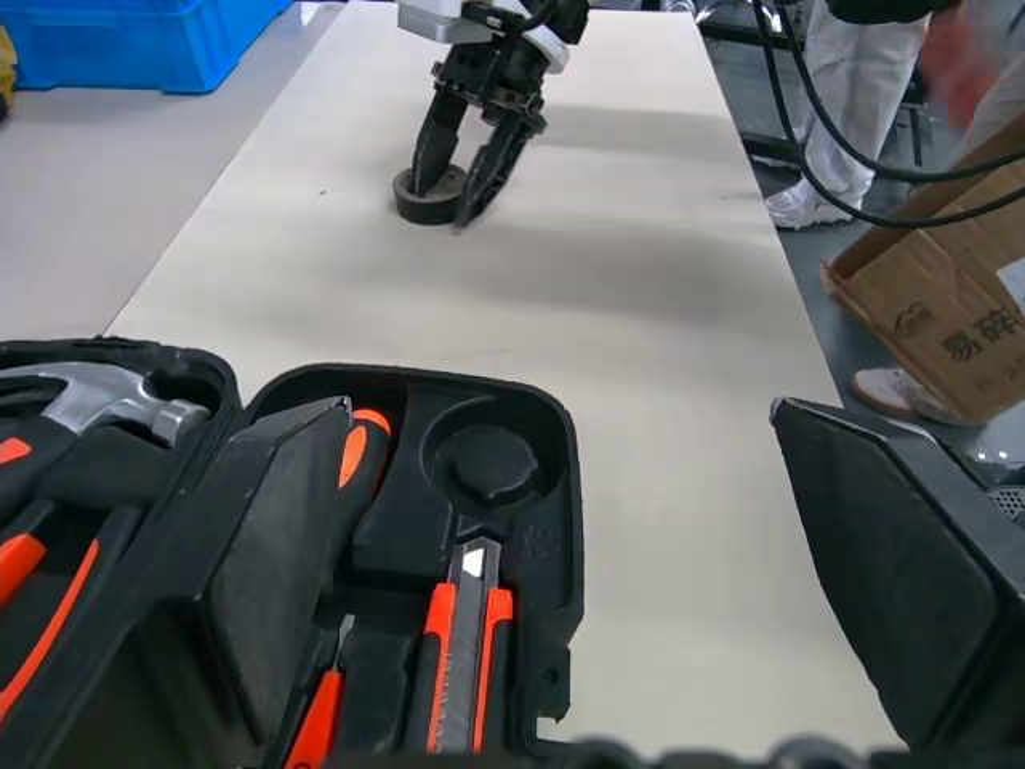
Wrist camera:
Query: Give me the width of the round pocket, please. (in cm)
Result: 5.5 cm
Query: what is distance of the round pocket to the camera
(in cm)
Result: 25.2 cm
